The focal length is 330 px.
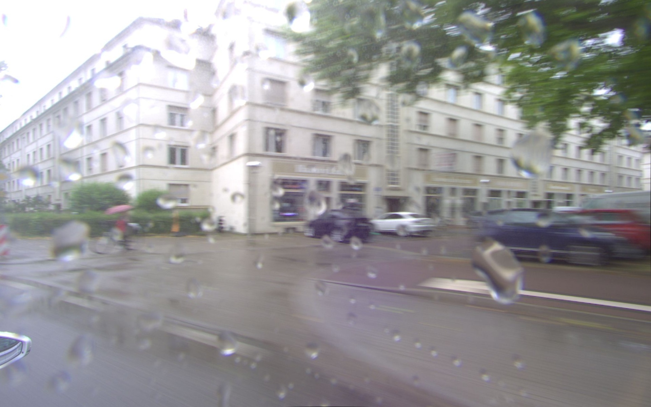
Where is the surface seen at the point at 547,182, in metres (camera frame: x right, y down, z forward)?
(26.22, -3.09, 39.38)

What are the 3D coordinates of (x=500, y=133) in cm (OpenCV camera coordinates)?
(1822, -764, 3473)

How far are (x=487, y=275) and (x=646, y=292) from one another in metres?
2.45

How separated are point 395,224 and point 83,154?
3200 centimetres

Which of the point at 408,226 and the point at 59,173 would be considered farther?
the point at 59,173

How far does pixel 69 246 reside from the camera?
1392 centimetres

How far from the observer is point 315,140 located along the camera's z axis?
23.6m

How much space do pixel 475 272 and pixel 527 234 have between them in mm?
2904

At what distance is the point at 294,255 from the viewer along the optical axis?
11.2 metres

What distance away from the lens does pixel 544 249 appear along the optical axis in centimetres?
884

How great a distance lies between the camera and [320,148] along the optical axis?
23.9 metres

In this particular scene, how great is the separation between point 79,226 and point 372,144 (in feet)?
64.8

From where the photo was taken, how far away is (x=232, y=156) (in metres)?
23.8

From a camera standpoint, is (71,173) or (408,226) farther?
(71,173)

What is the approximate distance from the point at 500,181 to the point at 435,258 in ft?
91.8

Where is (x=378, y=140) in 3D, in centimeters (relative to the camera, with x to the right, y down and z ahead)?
(412, -514, 2588)

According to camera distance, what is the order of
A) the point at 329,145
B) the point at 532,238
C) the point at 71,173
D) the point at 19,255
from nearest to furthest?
the point at 532,238 → the point at 19,255 → the point at 329,145 → the point at 71,173

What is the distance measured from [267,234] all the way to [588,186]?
46388mm

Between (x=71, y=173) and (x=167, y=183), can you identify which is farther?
(x=71, y=173)

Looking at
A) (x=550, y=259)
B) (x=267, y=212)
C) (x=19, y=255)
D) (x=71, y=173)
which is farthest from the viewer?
(x=71, y=173)

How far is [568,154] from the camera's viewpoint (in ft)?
139

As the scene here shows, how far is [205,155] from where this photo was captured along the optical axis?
27843 millimetres

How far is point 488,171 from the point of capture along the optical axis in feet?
109
